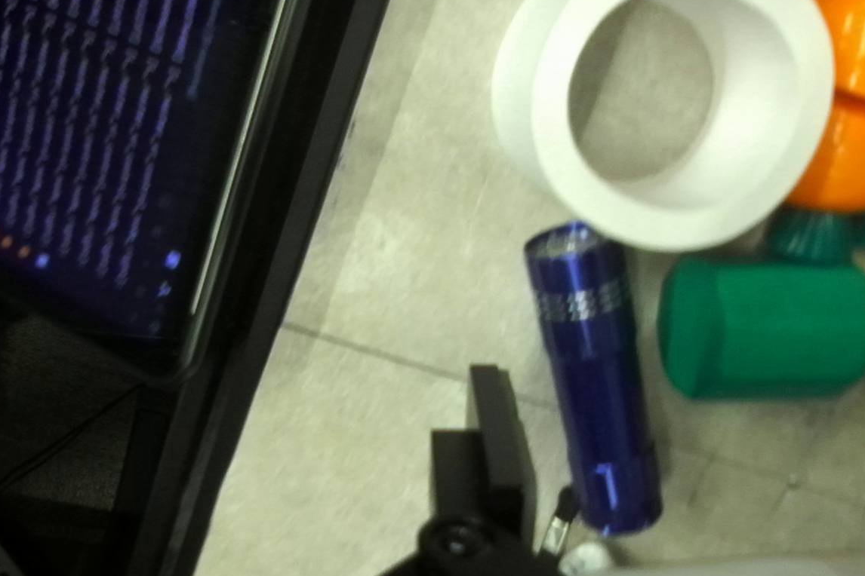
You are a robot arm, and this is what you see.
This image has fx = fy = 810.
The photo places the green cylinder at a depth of 196 millimetres.
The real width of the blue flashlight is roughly 22 millimetres.
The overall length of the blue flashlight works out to 90 millimetres.
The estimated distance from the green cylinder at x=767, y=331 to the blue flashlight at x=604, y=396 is 43 millimetres.
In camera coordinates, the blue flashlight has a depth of 215 millimetres.
